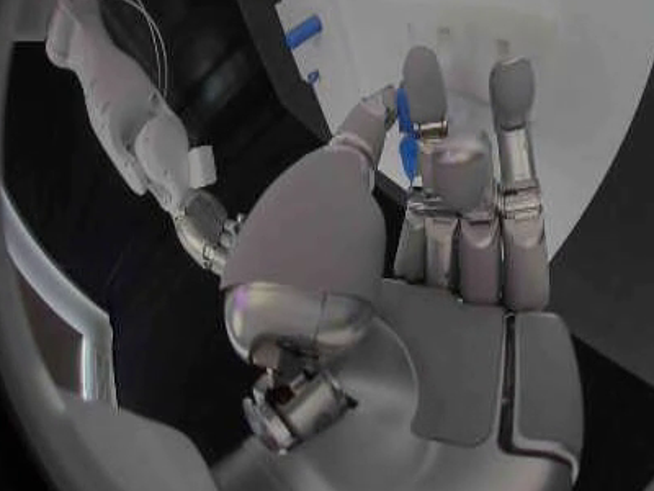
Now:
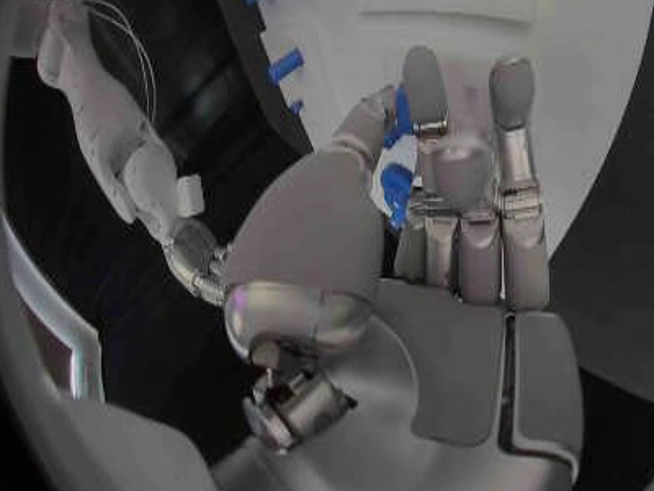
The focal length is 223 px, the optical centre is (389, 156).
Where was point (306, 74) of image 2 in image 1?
[324, 40]
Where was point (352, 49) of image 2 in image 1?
[375, 10]
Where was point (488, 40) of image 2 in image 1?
out of view
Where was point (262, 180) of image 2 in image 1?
[273, 160]
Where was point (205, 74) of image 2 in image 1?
[215, 55]
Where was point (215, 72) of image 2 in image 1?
[224, 56]
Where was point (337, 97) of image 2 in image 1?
[357, 63]
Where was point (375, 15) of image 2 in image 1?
out of view
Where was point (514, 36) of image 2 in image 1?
out of view
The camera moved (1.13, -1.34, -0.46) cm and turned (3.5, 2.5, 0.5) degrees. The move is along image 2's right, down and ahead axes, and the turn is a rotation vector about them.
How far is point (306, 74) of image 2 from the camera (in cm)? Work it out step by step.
Same point in image 1: (324, 40)
Lens distortion: too large to triangulate
Depth by eye ≈ 22.6 cm
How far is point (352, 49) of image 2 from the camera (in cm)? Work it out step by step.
Same point in image 1: (375, 10)
Lens distortion: too large to triangulate
Depth by eye ≈ 17.2 cm
